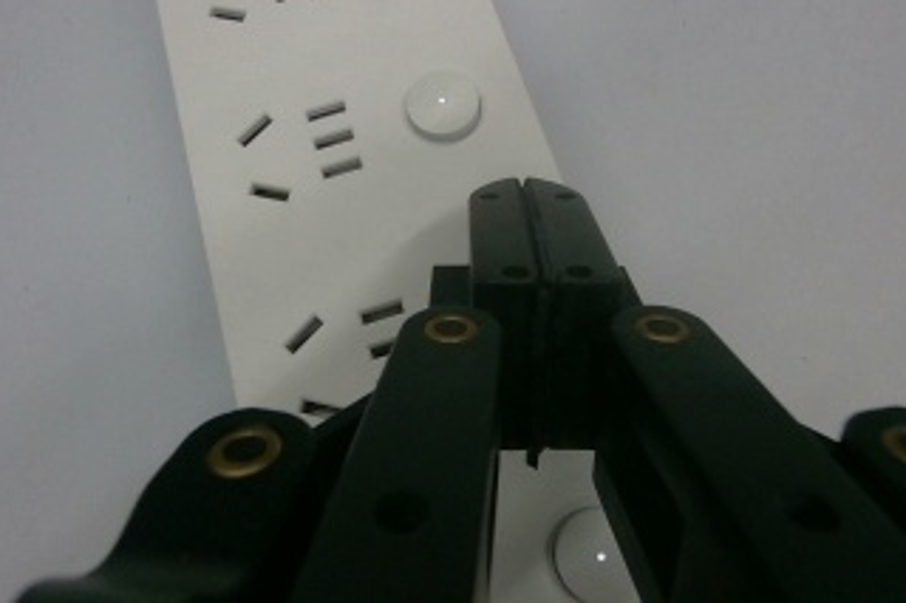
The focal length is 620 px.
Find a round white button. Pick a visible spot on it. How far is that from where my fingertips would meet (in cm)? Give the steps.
Where the fingertips would meet: at (505, 237), depth ~ 10.8 cm
Round white button: at (443, 106), depth ~ 11.8 cm
Ahead = object depth - fingertip depth = 11.8 - 10.8 = 1.0 cm
Right of the fingertips ~ -1.2 cm
Down from the fingertips ~ -2.5 cm
Distance = sqrt(ahead**2 + right**2 + down**2) = sqrt(1.0**2 + (-1.2)**2 + (-2.5)**2) = 2.9 cm
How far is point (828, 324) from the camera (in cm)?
13.9
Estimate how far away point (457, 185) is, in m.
0.115
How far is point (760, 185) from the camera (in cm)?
14.9
